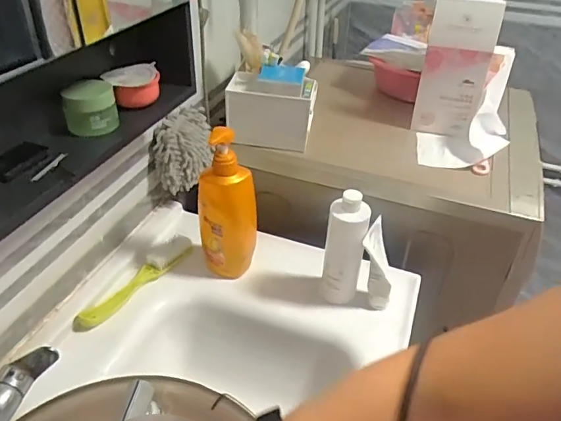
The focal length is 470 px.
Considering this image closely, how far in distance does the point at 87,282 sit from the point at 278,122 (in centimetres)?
43.5

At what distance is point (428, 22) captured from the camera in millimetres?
1067

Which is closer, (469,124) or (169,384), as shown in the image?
(169,384)

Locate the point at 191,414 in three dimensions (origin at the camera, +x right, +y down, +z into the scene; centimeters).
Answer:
(-10.2, 23.3, 54.2)

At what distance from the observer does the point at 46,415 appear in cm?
51.3

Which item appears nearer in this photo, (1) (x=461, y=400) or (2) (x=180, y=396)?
(1) (x=461, y=400)

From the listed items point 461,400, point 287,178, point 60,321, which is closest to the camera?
point 461,400

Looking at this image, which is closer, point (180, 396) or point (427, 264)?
point (180, 396)

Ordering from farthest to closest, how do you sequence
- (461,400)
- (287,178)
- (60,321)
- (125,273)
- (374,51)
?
1. (374,51)
2. (287,178)
3. (125,273)
4. (60,321)
5. (461,400)

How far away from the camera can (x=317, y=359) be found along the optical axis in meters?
0.737

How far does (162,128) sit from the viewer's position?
829 millimetres

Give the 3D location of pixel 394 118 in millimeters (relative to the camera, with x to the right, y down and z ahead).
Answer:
(262, -212, 1093)

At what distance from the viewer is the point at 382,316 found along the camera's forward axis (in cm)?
77.8

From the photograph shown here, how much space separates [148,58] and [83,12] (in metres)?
1.727

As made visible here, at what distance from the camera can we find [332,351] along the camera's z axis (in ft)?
2.423

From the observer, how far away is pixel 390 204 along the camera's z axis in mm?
853

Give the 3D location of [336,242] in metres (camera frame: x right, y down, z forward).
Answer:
(0.084, 0.048, 0.711)

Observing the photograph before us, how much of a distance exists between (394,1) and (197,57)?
1.215 meters

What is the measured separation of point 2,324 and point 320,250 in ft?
1.714

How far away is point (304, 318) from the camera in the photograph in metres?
0.769

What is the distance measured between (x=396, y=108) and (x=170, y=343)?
28.12 inches

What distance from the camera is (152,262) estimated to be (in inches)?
31.69

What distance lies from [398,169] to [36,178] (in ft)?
1.987
